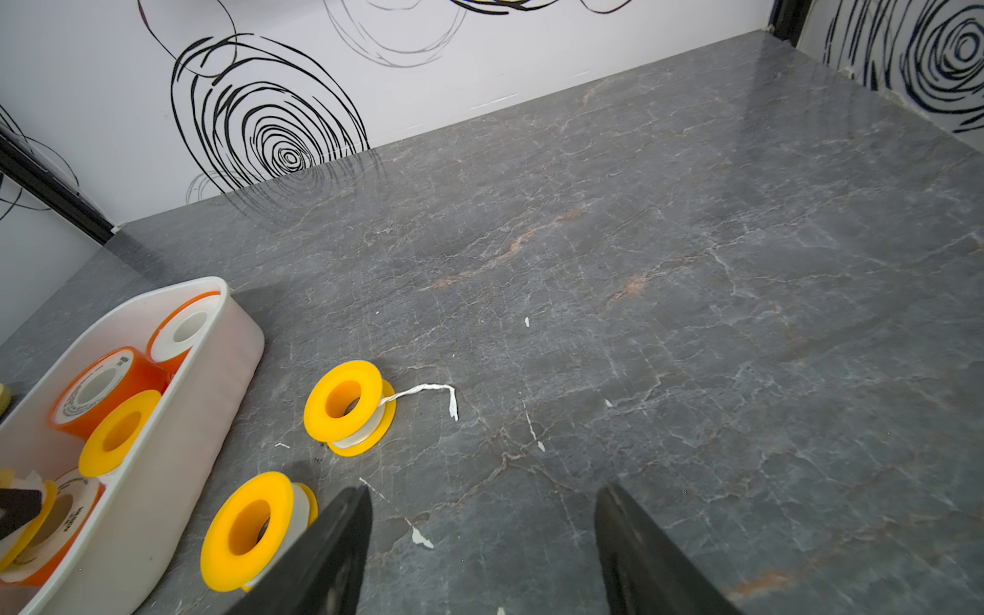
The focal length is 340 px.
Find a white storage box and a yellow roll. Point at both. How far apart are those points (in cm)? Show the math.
White storage box: pixel (114, 565), depth ≈ 19.3 cm
Yellow roll: pixel (353, 430), depth ≈ 22.3 cm
Difference in the image plane ≈ 13.8 cm
Depth difference = 22.3 - 19.3 = 3.0 cm
Distance = sqrt(difference in the image plane^2 + depth difference^2) = sqrt(13.8^2 + 3.0^2) = 14.1 cm
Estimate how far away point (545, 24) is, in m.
0.472
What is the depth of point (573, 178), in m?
0.364
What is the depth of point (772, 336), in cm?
21.1
